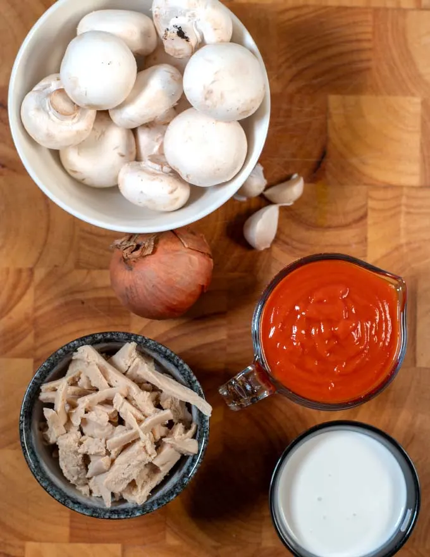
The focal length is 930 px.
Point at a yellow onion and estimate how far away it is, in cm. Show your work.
Pixel: (160, 272)
Edges: (111, 285), (211, 258)
Apparent size = √((211 - 111)² + (285 - 258)²) = 104 px
True size ≈ 6.5 cm
Distance from the camera = focal length × true size / apparent size = 930 × 6.5 / 104 = 58.1 cm
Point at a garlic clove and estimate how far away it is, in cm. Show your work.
Pixel: (262, 227)
Edges: (252, 246), (273, 205)
Apparent size = √((273 - 252)² + (246 - 205)²) = 46 px
True size ≈ 3.1 cm
Distance from the camera = focal length × true size / apparent size = 930 × 3.1 / 46 = 62.7 cm
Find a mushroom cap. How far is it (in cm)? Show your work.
Pixel: (204, 148)
Edges: (165, 135), (243, 161)
Apparent size = √((243 - 165)² + (161 - 135)²) = 82 px
True size ≈ 4.8 cm
Distance from the camera = focal length × true size / apparent size = 930 × 4.8 / 82 = 54.4 cm
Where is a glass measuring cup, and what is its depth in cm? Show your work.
Pixel: (263, 372)
Edges: (225, 400), (405, 285)
Apparent size = √((405 - 225)² + (400 - 285)²) = 214 px
True size ≈ 13.4 cm
Distance from the camera = focal length × true size / apparent size = 930 × 13.4 / 214 = 58.2 cm
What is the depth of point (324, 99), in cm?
63.6
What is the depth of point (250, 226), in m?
0.623
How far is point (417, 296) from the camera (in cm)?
64.2
